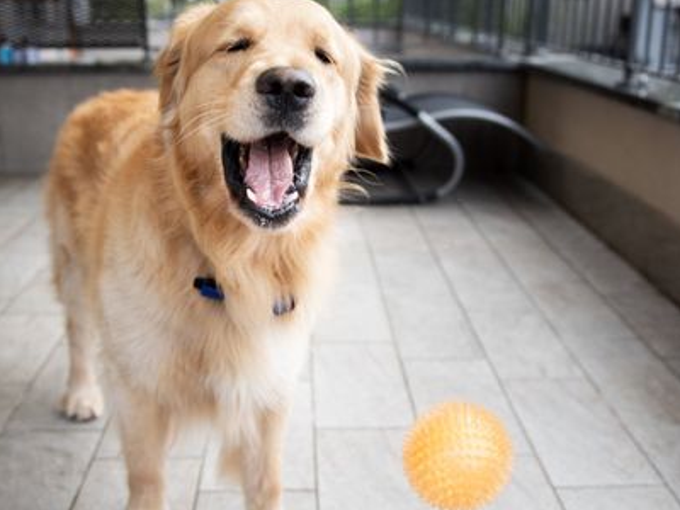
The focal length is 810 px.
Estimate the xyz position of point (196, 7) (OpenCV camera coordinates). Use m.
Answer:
(-0.35, -0.61, 2.00)

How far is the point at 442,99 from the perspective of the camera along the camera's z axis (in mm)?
5400

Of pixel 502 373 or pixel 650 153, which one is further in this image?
pixel 650 153

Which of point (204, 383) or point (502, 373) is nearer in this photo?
point (204, 383)

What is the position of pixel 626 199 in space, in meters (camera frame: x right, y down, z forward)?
(1.44, -0.28, 4.13)

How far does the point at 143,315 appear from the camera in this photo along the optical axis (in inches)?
69.3

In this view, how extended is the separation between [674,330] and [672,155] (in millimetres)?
864

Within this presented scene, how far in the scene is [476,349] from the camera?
10.1 ft

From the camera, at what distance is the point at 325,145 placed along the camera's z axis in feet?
5.78

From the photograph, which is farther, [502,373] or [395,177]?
[395,177]

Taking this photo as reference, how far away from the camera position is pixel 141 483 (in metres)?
1.92

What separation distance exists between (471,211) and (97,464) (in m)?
3.18

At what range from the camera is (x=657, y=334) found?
3.23 metres

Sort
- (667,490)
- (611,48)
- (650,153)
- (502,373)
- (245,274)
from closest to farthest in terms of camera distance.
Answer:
(245,274) → (667,490) → (502,373) → (650,153) → (611,48)

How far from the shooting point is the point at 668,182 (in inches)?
145

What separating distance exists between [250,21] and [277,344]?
712 mm

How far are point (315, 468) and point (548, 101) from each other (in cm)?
378

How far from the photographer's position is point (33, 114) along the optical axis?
5650mm

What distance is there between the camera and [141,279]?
1.77 metres

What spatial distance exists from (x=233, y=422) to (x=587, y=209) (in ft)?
10.9

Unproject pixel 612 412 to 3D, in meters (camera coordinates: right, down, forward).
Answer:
(0.88, 0.51, 2.64)

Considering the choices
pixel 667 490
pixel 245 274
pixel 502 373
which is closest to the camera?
pixel 245 274

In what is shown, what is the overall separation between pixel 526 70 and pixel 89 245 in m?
4.41
